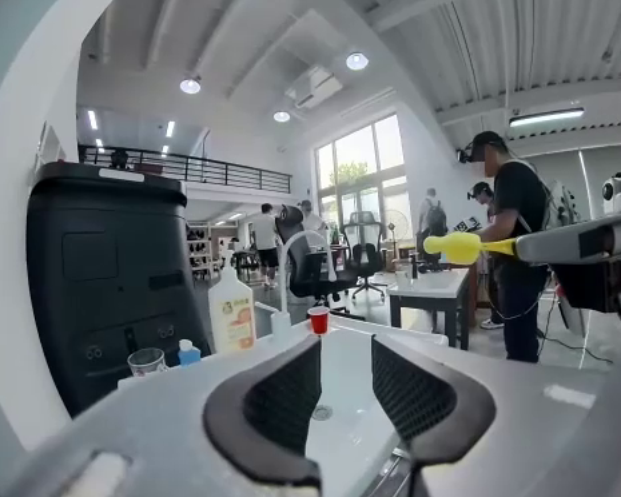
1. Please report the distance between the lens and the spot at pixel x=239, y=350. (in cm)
approx. 45 cm
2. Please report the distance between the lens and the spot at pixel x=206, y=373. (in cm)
approx. 40 cm
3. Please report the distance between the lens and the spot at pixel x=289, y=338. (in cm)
approx. 57 cm
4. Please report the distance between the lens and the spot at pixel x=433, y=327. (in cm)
approx. 114 cm
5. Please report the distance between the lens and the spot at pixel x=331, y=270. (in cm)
approx. 70 cm
